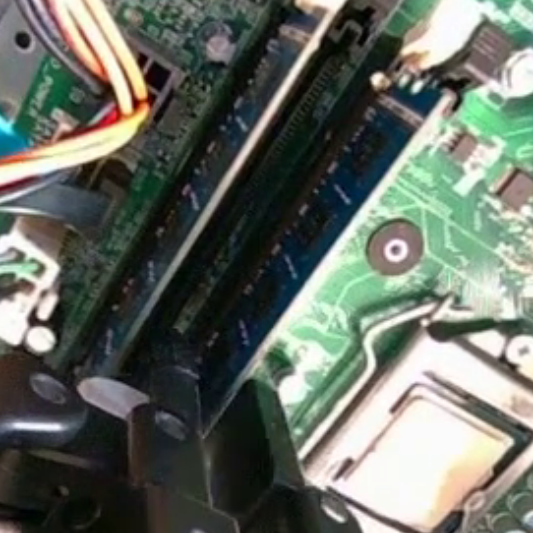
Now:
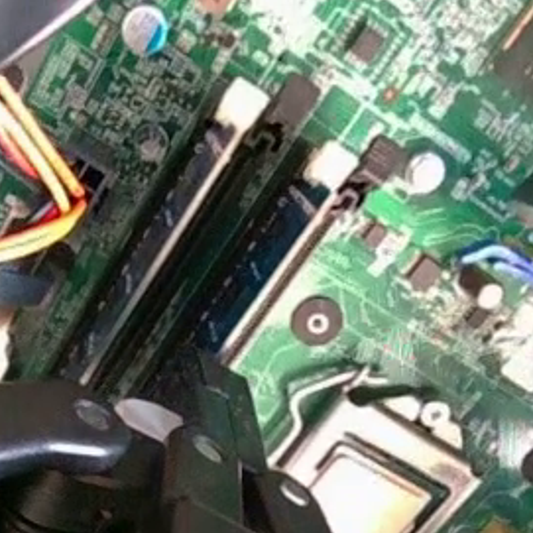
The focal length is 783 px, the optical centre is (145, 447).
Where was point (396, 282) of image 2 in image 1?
[484, 201]
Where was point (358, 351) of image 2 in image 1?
[440, 280]
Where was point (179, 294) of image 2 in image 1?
[244, 220]
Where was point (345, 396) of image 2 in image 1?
[424, 331]
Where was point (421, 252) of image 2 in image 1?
[514, 166]
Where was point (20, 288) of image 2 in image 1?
[76, 204]
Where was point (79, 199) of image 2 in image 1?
[142, 101]
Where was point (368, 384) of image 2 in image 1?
[450, 318]
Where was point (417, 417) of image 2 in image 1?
[502, 354]
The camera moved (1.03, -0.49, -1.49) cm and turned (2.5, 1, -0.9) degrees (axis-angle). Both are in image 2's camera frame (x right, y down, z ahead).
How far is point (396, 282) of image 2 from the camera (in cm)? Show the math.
Same point in image 1: (484, 201)
Lens distortion: small
Corrected for the turn = (484, 201) rotated by (-2.5, -1, 0.9) degrees = (467, 245)
Parallax in x = 467 - 396 = 71 px
Pixels from centre = 467 - 145 = 322 px
Depth = (focal length * move right - pixels from centre * move ahead) / parallax = (783 * 1.03 - 322 * (-1.49)) / 71 = (806.49 - (-479.78)) / 71 = 1286.27 / 71 = 18.1 cm
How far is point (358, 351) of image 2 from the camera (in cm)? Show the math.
Same point in image 1: (440, 280)
Lens distortion: small
Corrected for the turn = (440, 280) rotated by (-2.5, -1, 0.9) degrees = (424, 321)
Parallax in x = 424 - 358 = 66 px
Pixels from centre = 424 - 145 = 279 px
Depth = (focal length * move right - pixels from centre * move ahead) / parallax = (783 * 1.03 - 279 * (-1.49)) / 66 = (806.49 - (-415.71)) / 66 = 1222.2 / 66 = 18.5 cm
